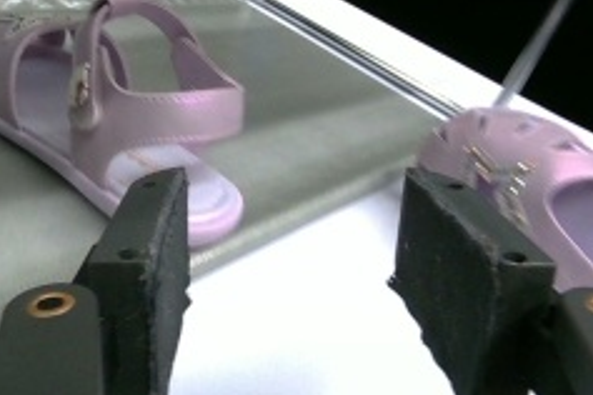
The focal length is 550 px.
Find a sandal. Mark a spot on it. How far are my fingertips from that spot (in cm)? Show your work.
Where the fingertips would meet: at (293, 211), depth: about 11.4 cm
Sandal: at (108, 131), depth: about 19.4 cm
Forward = object depth - fingertip depth = 19.4 - 11.4 = 8.0 cm
Right of the fingertips: about -5.9 cm
Down from the fingertips: about -2.3 cm
Distance = sqrt(forward^2 + right^2 + down^2) = sqrt(8.0^2 + (-5.9)^2 + (-2.3)^2) = 10.2 cm
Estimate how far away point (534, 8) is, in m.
1.054
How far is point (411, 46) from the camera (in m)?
0.529
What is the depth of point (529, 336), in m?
0.073
